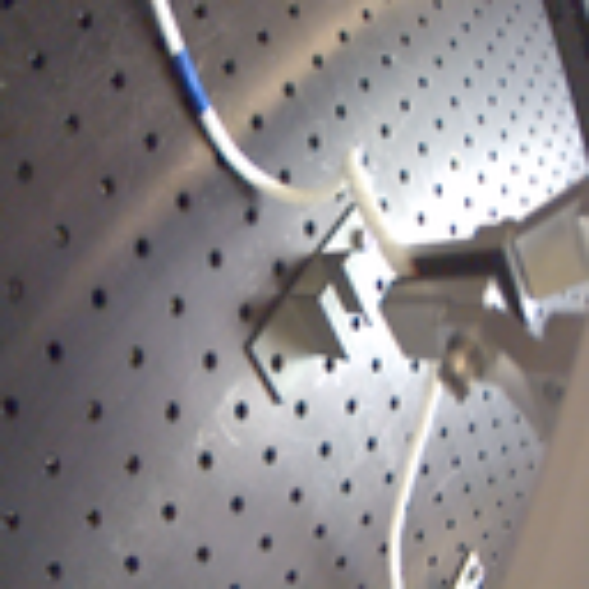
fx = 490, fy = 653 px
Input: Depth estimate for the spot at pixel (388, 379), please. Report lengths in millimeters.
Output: 276 mm
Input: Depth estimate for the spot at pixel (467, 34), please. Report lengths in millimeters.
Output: 329 mm
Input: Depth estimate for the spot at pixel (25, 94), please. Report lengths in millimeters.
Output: 160 mm
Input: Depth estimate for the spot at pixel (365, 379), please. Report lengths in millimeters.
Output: 265 mm
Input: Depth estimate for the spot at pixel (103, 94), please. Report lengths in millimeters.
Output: 179 mm
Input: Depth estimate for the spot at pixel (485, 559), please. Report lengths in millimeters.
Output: 352 mm
